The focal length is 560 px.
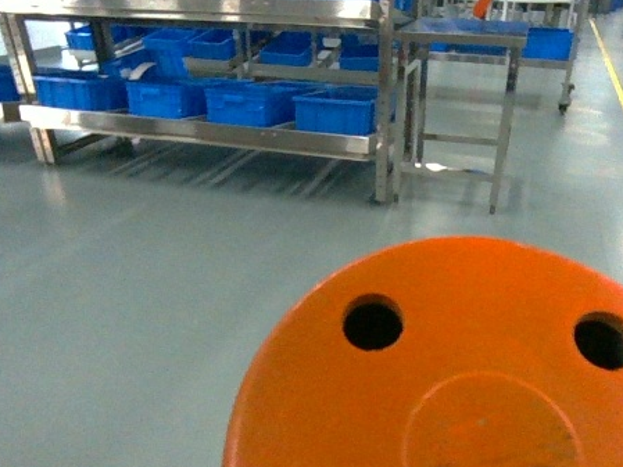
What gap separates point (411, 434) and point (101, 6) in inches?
111.86

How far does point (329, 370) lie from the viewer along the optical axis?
76mm

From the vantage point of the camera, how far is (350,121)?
7.966ft

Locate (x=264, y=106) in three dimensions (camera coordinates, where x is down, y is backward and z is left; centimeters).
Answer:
(-57.0, -258.8, 20.7)

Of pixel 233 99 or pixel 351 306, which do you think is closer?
pixel 351 306

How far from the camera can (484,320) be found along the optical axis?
0.254 ft

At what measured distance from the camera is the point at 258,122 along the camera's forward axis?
2.622 metres

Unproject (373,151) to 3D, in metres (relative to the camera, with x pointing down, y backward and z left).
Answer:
(-0.360, -2.498, -0.280)

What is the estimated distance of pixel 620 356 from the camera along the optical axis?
76 mm

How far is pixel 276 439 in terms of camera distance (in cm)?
7.0

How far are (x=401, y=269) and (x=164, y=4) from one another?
103.72 inches

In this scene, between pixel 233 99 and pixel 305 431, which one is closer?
pixel 305 431

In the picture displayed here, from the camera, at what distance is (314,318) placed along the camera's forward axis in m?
0.081

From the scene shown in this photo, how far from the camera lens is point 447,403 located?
0.229ft

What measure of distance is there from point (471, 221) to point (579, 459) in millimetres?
2528

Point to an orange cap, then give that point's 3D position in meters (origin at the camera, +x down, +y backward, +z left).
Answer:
[500,448], at (0.026, -0.064, -0.023)
